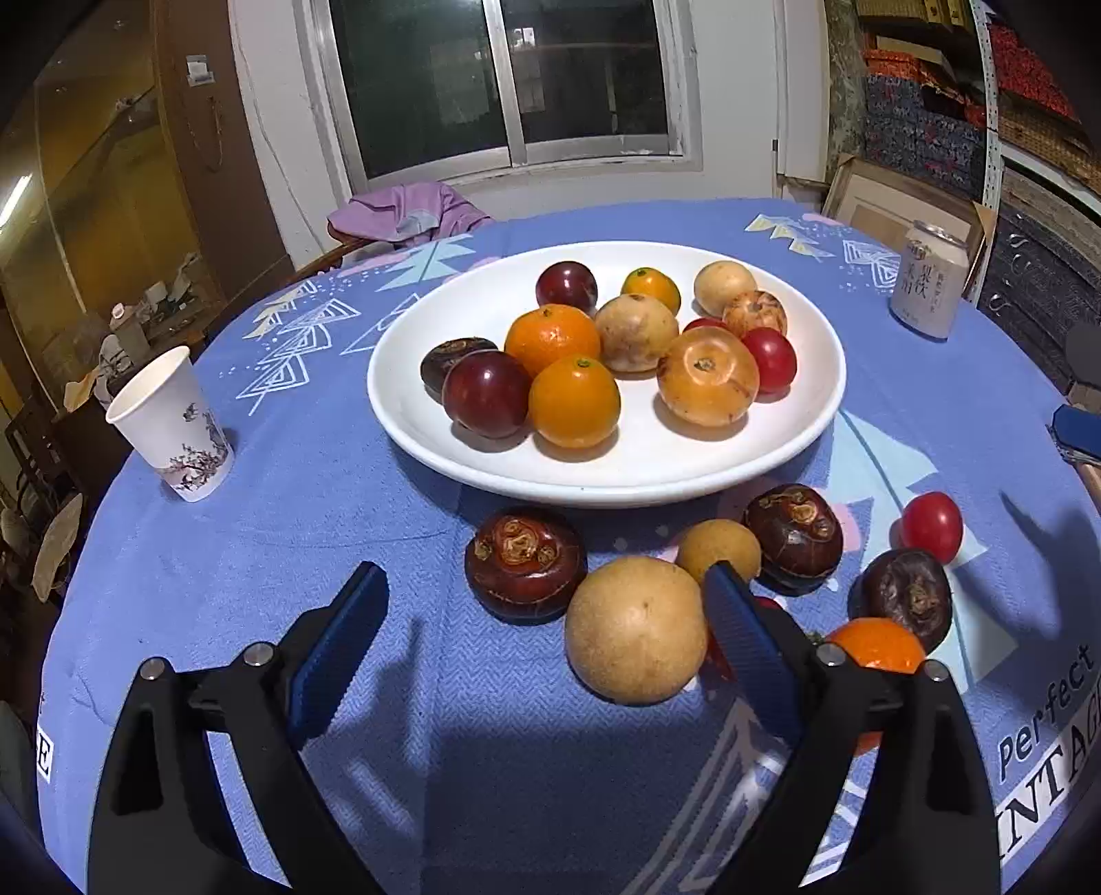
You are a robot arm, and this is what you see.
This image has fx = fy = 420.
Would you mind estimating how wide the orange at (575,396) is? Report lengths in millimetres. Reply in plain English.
I'd say 36mm.
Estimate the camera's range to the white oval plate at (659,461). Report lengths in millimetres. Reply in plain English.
Around 172mm.
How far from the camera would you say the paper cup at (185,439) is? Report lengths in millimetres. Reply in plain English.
Its depth is about 185mm.
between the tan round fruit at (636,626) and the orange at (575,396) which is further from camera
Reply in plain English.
That's the orange.
